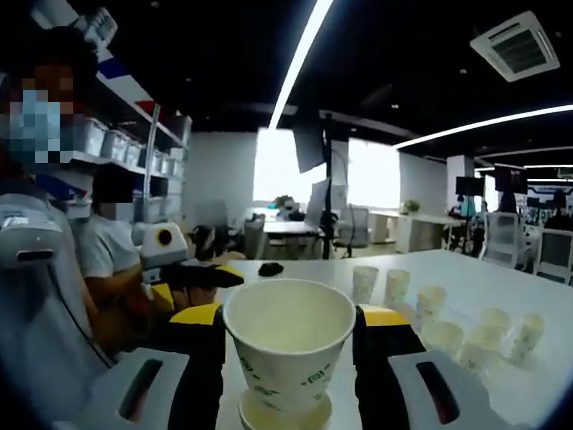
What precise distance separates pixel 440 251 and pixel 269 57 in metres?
2.873

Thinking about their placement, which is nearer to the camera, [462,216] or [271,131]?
[462,216]

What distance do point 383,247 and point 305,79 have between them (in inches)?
149.18

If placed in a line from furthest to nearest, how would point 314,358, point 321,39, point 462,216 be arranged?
point 462,216, point 321,39, point 314,358

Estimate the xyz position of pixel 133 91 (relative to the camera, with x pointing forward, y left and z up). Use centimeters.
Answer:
(207.4, 222.2, 178.2)

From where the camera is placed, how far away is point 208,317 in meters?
0.089

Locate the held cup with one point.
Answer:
(289, 353)

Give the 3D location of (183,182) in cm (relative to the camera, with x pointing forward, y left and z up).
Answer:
(332.2, 177.4, 55.6)

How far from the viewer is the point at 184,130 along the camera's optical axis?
2.954 metres

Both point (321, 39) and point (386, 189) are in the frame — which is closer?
point (321, 39)

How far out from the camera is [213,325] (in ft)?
0.275

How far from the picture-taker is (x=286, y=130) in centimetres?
511.8

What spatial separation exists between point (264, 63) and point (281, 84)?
63.3 centimetres

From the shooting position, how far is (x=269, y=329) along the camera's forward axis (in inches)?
4.70

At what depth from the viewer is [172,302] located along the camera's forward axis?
0.165 m

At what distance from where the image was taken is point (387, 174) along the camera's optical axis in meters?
5.470

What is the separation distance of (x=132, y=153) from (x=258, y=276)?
5.860 feet

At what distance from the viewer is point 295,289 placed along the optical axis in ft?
0.400
